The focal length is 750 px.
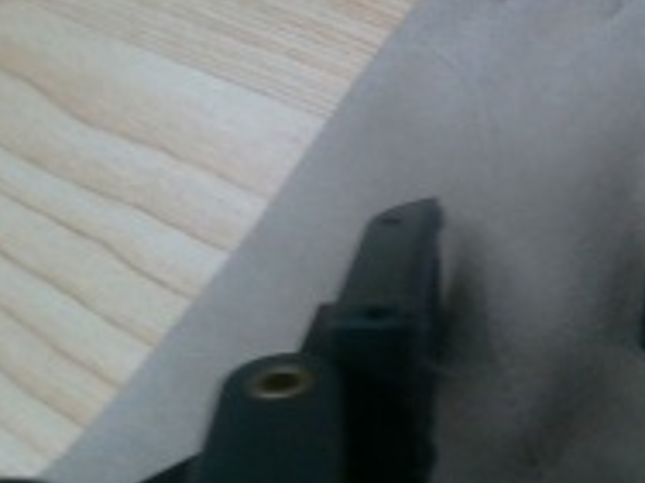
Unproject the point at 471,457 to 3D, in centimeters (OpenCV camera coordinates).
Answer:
(1.7, 2.5, 8.5)

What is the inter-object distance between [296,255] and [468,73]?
0.038 meters

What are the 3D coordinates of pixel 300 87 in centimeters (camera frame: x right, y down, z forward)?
(-0.4, -3.0, 14.7)

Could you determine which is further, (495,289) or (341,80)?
(341,80)

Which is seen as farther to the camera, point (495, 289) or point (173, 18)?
point (173, 18)

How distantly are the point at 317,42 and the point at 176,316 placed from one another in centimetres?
6.1

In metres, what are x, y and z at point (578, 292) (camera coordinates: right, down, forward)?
(0.032, 0.007, 0.090)

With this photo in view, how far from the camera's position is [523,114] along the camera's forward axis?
0.339 ft

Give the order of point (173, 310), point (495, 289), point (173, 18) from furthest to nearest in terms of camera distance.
point (173, 18)
point (173, 310)
point (495, 289)

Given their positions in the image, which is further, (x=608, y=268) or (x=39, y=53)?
(x=39, y=53)

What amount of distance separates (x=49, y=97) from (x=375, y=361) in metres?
0.113

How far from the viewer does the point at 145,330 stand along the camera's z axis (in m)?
0.129

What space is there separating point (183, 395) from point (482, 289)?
0.043 meters

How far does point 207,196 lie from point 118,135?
2.5cm

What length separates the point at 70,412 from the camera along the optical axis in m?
0.125

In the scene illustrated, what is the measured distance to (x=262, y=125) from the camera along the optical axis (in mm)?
144

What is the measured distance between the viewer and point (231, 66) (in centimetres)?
15.3

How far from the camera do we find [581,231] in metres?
0.093

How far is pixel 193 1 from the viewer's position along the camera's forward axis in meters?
0.165

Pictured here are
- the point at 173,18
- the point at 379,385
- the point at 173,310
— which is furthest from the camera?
the point at 173,18

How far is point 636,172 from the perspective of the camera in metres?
0.095

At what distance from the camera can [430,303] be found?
0.082 meters
